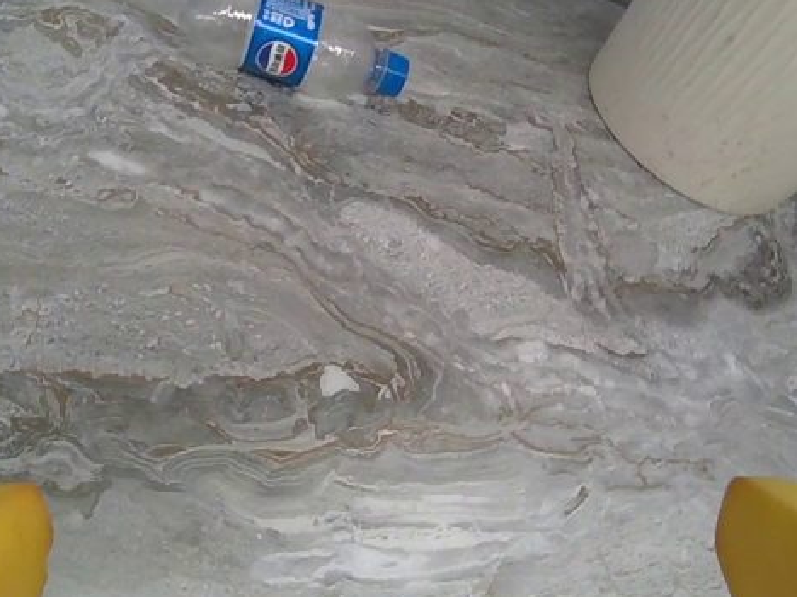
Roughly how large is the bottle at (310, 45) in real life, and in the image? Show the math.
Real size: about 15.4 cm
Edge pixels: (186, 4), (406, 78)
Apparent size = sqrt((406 - 186)^2 + (78 - 4)^2) = 232 px
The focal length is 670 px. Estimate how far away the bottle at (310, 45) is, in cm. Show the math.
Depth = focal length * real size / apparent size = 670 * 15.4 / 232 = 44.5 cm
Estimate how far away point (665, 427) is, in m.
0.419
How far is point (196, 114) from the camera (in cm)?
43.0
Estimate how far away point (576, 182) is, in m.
0.532
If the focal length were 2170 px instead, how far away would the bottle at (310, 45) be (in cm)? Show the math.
Depth = focal length * real size / apparent size = 2170 * 15.4 / 232 = 144.0 cm
